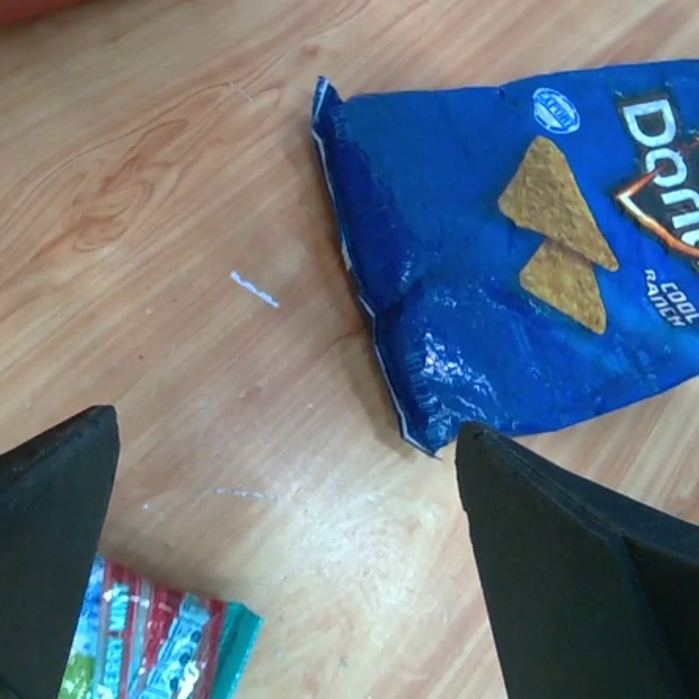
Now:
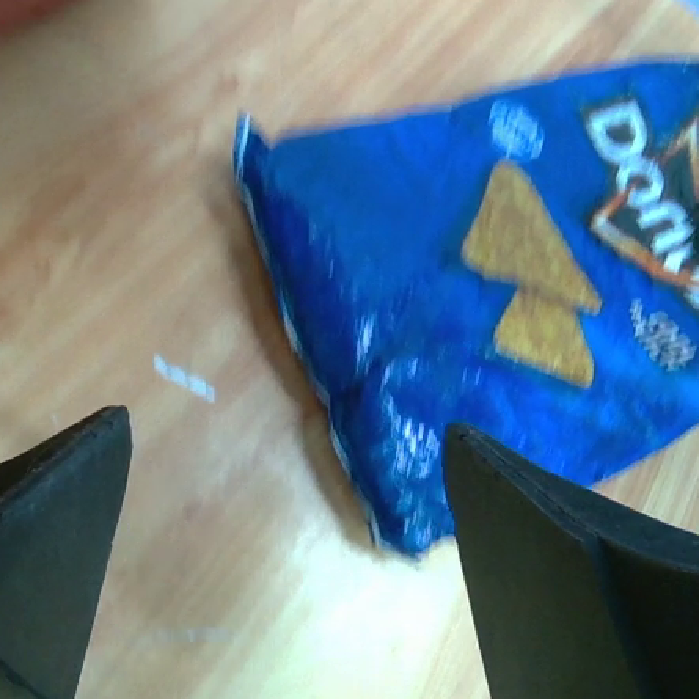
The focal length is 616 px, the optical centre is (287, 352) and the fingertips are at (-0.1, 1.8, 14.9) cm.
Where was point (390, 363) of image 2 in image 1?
[428, 289]
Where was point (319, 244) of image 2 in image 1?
[377, 187]
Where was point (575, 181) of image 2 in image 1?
[606, 159]
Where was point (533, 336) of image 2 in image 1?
[553, 285]
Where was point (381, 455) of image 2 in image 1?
[414, 360]
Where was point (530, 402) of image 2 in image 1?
[545, 338]
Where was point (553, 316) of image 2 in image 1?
[573, 270]
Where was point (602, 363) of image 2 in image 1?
[614, 316]
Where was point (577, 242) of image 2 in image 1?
[601, 211]
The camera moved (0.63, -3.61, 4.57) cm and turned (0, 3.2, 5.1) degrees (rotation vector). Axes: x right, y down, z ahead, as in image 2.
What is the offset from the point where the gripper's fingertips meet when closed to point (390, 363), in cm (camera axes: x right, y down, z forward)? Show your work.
In image 1: (428, 289)
Lens distortion: small
Corrected for the turn = (428, 289) rotated by (0, -3.2, -5.1) degrees = (386, 279)
Parallax in y = 279 - 363 = -84 px
Pixels from centre = 279 - 352 = -73 px
Depth = (focal length * move down - pixels from centre * move ahead) / parallax = (616 * (-3.61) - (-73) * 4.57) / (-84) = (-2223.76 - (-333.61)) / (-84) = -1890.15 / (-84) = 22.5 cm
Right of the camera = (x - centre x) * depth / focal length = (390 - 287) * 22.5 / 616 = 3.8 cm
Down from the camera = (y - centre y) * depth / focal length = (363 - 352) * 22.5 / 616 = 0.4 cm
From the fingertips = (right, down, depth) - fingertips = (3.8, 0.4, 22.5) - (-0.1, 1.8, 14.9) = (3.9, -1.4, 7.6) cm
Between the fingers? no
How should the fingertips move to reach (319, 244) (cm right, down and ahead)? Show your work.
In image 1: (377, 187)
Lens distortion: small
Corrected for the turn = (377, 187) rotated by (0, -3.2, -5.1) degrees = (327, 182)
Parallax in y = 182 - 244 = -62 px
Pixels from centre = 182 - 352 = -170 px
Depth = (focal length * move down - pixels from centre * move ahead) / parallax = (616 * (-3.61) - (-170) * 4.57) / (-62) = (-2223.76 - (-776.9)) / (-62) = -1446.86 / (-62) = 23.3 cm
Right of the camera = (x - centre x) * depth / focal length = (319 - 287) * 23.3 / 616 = 1.2 cm
Down from the camera = (y - centre y) * depth / focal length = (244 - 352) * 23.3 / 616 = -4.1 cm
From the fingertips = (right, down, depth) - fingertips = (1.2, -4.1, 23.3) - (-0.1, 1.8, 14.9) = (1.3, -5.9, 8.4) cm
Between the fingers? no
